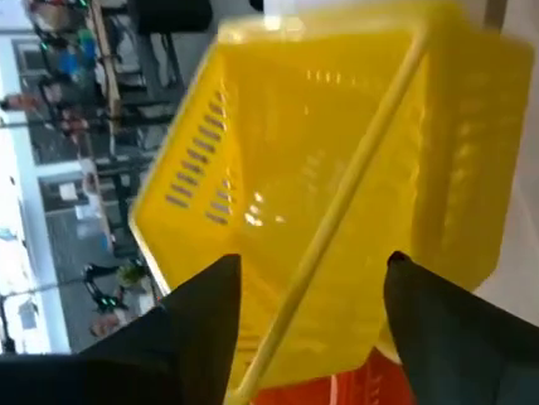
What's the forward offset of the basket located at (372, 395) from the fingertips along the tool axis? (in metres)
0.040m

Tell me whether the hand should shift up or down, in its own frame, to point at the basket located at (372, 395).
Down

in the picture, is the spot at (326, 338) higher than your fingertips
No

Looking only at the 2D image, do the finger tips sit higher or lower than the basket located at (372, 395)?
Higher

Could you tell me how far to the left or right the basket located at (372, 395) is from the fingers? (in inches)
Right: 1.1in

